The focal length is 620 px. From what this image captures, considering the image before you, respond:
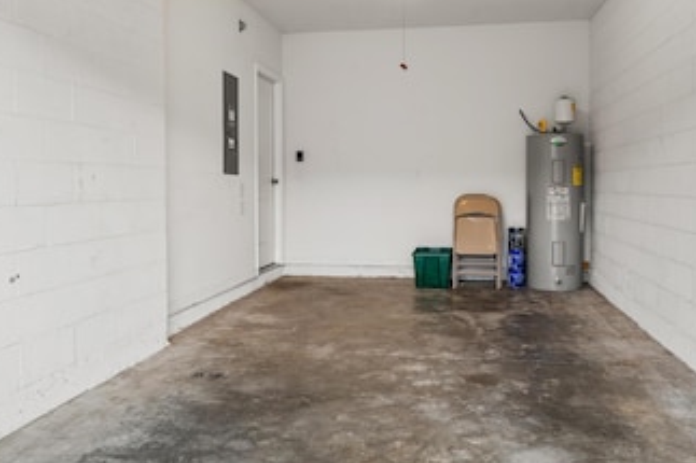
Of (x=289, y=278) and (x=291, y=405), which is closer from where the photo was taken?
(x=291, y=405)

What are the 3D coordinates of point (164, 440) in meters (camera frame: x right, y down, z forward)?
(-0.74, 0.83, 2.58)

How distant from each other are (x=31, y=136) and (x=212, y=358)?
1656mm

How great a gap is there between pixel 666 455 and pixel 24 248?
108 inches

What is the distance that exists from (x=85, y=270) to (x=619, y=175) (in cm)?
403

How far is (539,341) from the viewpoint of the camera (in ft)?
13.4

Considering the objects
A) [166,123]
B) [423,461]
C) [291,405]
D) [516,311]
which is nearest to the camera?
[423,461]

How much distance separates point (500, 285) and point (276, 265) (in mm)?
2333

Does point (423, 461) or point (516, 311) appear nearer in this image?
point (423, 461)

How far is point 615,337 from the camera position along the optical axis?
13.6ft

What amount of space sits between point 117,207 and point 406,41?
403 cm

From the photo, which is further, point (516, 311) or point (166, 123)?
point (516, 311)

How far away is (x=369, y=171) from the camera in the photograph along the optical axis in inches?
263

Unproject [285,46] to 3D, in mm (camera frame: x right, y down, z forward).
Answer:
(-684, -2044, 6659)

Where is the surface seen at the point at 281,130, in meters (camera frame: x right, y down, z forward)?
(-0.73, -1.12, 6.70)

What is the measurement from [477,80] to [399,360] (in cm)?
372

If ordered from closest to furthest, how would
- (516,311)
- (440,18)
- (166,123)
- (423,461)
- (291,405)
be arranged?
(423,461), (291,405), (166,123), (516,311), (440,18)

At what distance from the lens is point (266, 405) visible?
9.69ft

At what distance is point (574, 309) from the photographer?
5.04 meters

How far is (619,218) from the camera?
16.3 ft

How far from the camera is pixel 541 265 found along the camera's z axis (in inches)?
235

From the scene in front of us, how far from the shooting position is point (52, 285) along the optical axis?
2922 mm

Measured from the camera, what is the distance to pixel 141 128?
3.64 m
